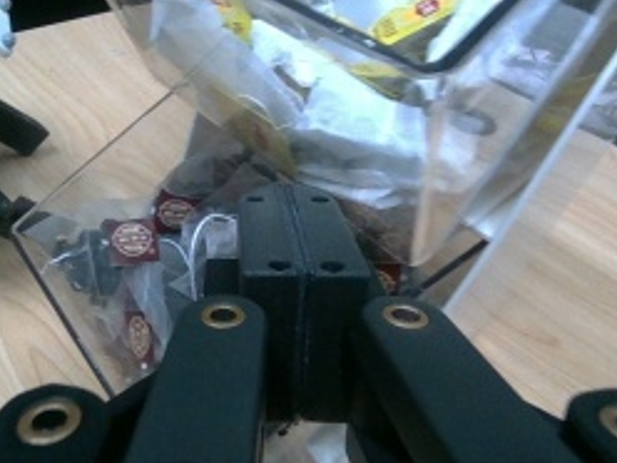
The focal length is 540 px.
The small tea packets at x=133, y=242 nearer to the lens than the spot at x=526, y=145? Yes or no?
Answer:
no
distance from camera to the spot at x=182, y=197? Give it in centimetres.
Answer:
21.9cm
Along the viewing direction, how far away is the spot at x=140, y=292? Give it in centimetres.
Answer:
21.3cm
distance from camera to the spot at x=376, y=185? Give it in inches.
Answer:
5.5in
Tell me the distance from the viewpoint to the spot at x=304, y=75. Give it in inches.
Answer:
5.5in
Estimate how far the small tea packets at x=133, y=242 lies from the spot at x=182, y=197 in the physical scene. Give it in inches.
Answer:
1.1in
